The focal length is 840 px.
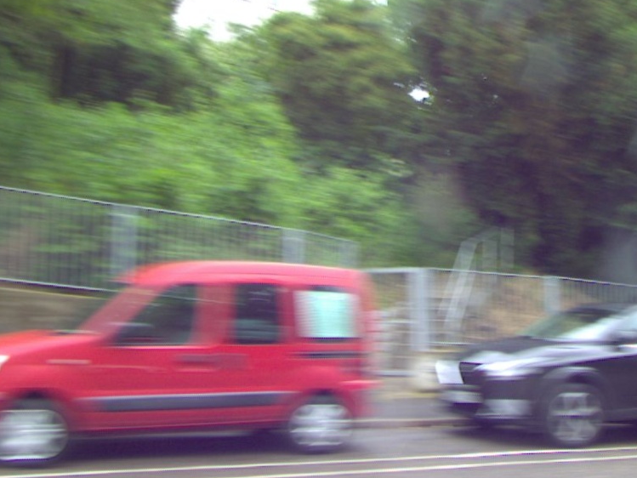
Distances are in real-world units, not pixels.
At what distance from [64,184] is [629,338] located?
7895 mm

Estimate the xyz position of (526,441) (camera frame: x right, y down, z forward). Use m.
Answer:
(2.16, 2.00, 8.43)

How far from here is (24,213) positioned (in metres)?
11.7

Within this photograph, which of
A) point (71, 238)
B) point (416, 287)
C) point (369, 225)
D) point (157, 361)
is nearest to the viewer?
point (157, 361)

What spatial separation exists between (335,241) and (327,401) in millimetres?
7818

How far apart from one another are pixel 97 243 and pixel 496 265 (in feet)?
27.4

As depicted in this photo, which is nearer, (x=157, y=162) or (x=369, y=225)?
(x=157, y=162)

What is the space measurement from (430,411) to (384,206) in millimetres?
6477

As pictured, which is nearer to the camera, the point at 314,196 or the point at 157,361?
the point at 157,361

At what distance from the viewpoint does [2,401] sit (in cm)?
690

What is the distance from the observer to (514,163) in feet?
55.4

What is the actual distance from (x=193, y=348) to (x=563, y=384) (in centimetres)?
405

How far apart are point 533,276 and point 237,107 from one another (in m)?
6.72

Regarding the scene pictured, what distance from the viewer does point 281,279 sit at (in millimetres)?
7947

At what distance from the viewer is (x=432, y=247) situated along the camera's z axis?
18121 millimetres

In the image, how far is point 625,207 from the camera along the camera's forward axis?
51.2 ft

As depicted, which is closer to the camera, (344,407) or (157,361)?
(157,361)

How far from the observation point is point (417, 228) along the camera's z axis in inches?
700

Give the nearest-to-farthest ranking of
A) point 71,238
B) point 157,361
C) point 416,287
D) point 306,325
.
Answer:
point 157,361
point 306,325
point 71,238
point 416,287

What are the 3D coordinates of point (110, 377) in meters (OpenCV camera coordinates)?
(-1.77, 1.14, 7.20)

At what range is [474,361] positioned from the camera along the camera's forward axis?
9.28 m

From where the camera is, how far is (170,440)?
7.88m

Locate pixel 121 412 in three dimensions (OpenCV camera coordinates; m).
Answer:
(-1.69, 1.44, 7.25)
